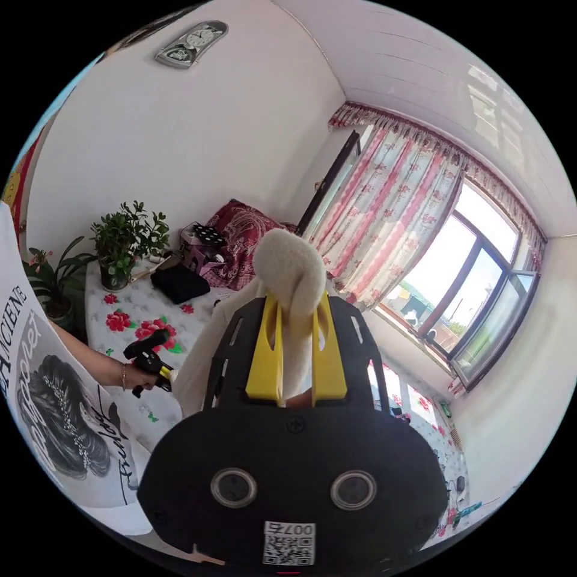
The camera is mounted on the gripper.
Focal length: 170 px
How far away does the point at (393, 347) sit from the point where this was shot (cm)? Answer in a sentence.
The point at (393, 347) appears at a camera distance of 185.5 cm.
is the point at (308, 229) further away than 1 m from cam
Yes
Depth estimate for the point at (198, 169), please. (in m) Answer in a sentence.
The distance between the lens and the point at (198, 169) is 1.086 m.
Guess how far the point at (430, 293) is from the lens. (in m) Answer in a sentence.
In camera coordinates, the point at (430, 293) has a depth of 1.763 m.
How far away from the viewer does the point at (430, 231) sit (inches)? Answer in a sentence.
The camera sees the point at (430, 231) at a depth of 56.5 in.
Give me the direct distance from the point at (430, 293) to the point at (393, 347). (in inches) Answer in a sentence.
Going straight from the point at (430, 293) to the point at (393, 347) covers 34.0 in.
